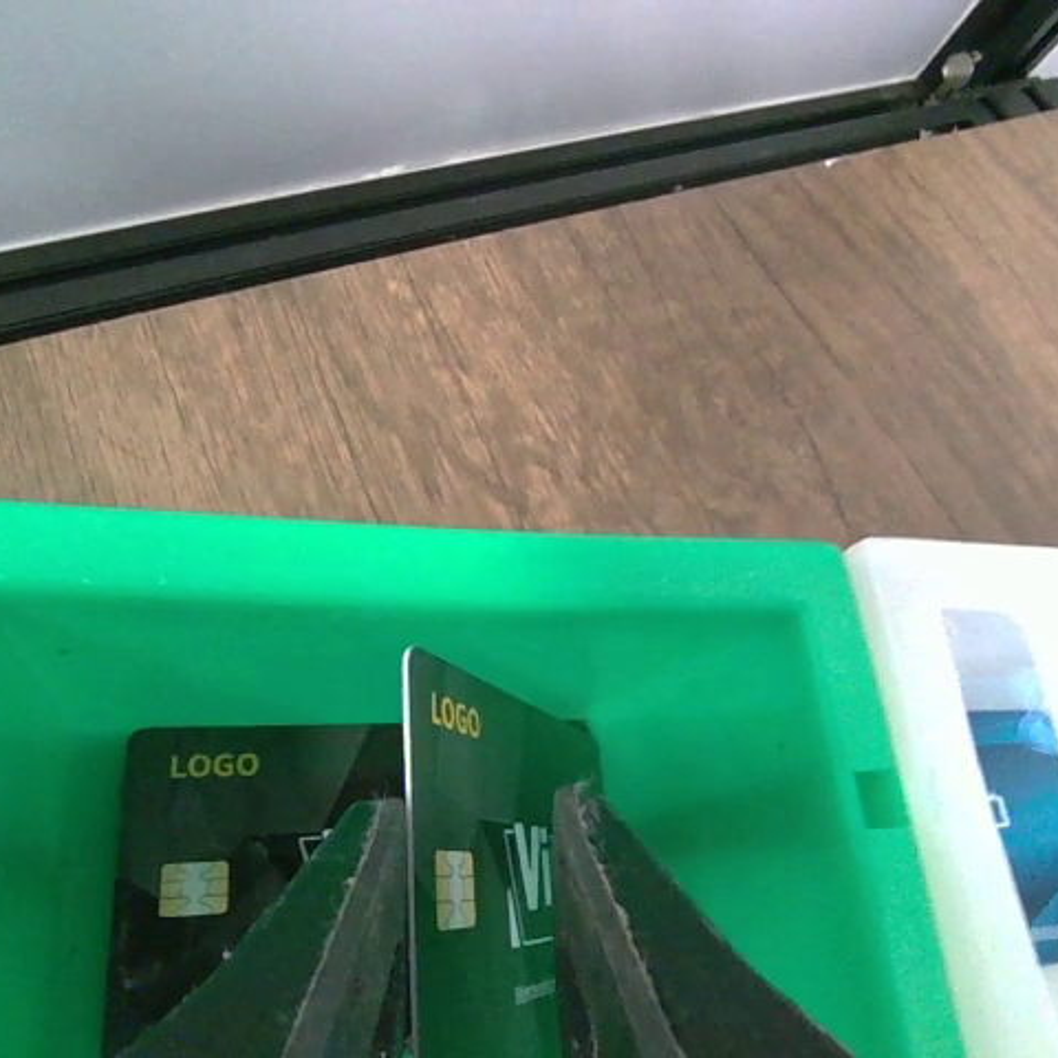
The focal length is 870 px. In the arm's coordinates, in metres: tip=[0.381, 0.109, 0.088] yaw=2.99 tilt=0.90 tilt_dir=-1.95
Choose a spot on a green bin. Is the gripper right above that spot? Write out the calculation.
Green bin: pixel (14, 633)
Spot straight below the gripper: (462, 857)
Offset right in the image: about -0.053 m
Offset up in the image: about 0.024 m
Image right, in the arm's axes = (cos(yaw), sin(yaw)) = (cos(2.99), sin(2.99)) = (-0.989, 0.151)
Image up, in the arm's axes = (-sin(yaw), cos(yaw)) = (-0.151, -0.989)
Move = offset right * image right + offset up * image up = -0.053 * (-0.989, 0.151) + 0.024 * (-0.151, -0.989) = (0.049, -0.032) m
New position = tip + move = (0.381, 0.109) + (0.049, -0.032) = (0.430, 0.077) m
Distance to move = sqrt(0.049^2 + (-0.032)^2) = 0.059 m
Lined up (within 0.02 m)? 0.059 >= 0.02, so no
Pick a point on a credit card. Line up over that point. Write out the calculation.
Credit card: pixel (230, 805)
Spot straight below the gripper: (462, 857)
Offset right in the image: about -0.027 m
Offset up in the image: about 0.013 m
Image right, in the arm's axes = (cos(yaw), sin(yaw)) = (cos(2.99), sin(2.99)) = (-0.989, 0.151)
Image up, in the arm's axes = (-sin(yaw), cos(yaw)) = (-0.151, -0.989)
Move = offset right * image right + offset up * image up = -0.027 * (-0.989, 0.151) + 0.013 * (-0.151, -0.989) = (0.025, -0.017) m
New position = tip + move = (0.381, 0.109) + (0.025, -0.017) = (0.406, 0.092) m
Distance to move = sqrt(0.025^2 + (-0.017)^2) = 0.030 m
Lined up already (within 0.02 m)? 0.030 >= 0.02, so no
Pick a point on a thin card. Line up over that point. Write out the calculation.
Thin card: pixel (490, 759)
Spot straight below the gripper: (462, 857)
Offset right in the image: about 0.007 m
Offset up in the image: about 0.014 m
Image right, in the arm's axes = (cos(yaw), sin(yaw)) = (cos(2.99), sin(2.99)) = (-0.989, 0.151)
Image up, in the arm's axes = (-sin(yaw), cos(yaw)) = (-0.151, -0.989)
Move = offset right * image right + offset up * image up = 0.007 * (-0.989, 0.151) + 0.014 * (-0.151, -0.989) = (-0.009, -0.013) m
New position = tip + move = (0.381, 0.109) + (-0.009, -0.013) = (0.372, 0.096) m
Distance to move = sqrt((-0.009)^2 + (-0.013)^2) = 0.016 m
Lined up already (within 0.02 m)? 0.016 < 0.02, so yes
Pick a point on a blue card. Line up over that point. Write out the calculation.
Blue card: pixel (1037, 816)
Spot straight below the gripper: (462, 857)
Offset right in the image: about 0.150 m
Offset up in the image: about 0.015 m
Image right, in the arm's axes = (cos(yaw), sin(yaw)) = (cos(2.99), sin(2.99)) = (-0.989, 0.151)
Image up, in the arm's axes = (-sin(yaw), cos(yaw)) = (-0.151, -0.989)
Move = offset right * image right + offset up * image up = 0.150 * (-0.989, 0.151) + 0.015 * (-0.151, -0.989) = (-0.151, 0.008) m
New position = tip + move = (0.381, 0.109) + (-0.151, 0.008) = (0.230, 0.117) m
Distance to move = sqrt((-0.151)^2 + 0.008^2) = 0.151 m
Lined up already (within 0.02 m)? 0.151 >= 0.02, so no
